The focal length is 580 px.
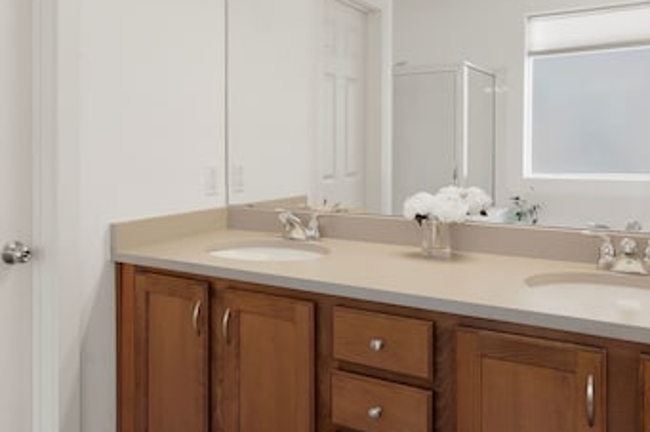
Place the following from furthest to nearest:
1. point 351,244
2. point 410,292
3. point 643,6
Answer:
point 351,244
point 643,6
point 410,292

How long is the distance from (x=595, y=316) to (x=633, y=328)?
68 mm

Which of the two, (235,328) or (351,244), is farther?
(351,244)

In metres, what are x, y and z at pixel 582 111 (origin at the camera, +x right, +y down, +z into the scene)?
(0.79, -0.33, 1.77)

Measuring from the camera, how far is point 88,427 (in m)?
1.87

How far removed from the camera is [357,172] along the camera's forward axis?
7.12ft

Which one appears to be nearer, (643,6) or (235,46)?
(643,6)

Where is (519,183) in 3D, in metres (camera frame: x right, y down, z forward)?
(0.62, -0.11, 1.85)

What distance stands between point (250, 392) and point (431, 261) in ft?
2.11

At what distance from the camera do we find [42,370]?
1740 mm

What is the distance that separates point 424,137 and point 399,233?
35 centimetres

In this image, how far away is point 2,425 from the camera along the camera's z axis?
5.54 ft

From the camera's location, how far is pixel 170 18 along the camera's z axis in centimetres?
203

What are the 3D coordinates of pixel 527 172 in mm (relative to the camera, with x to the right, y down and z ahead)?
(637, -146, 1842)

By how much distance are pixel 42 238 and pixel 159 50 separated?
30.1 inches

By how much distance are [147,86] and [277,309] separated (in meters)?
0.94

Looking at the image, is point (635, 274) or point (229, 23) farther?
point (229, 23)

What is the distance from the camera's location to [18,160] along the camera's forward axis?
5.39 ft

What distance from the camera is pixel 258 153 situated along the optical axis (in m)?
2.34

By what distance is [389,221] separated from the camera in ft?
6.75

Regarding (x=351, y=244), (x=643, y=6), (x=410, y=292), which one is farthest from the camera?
(x=351, y=244)

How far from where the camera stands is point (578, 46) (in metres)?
1.76

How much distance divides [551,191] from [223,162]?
1255mm
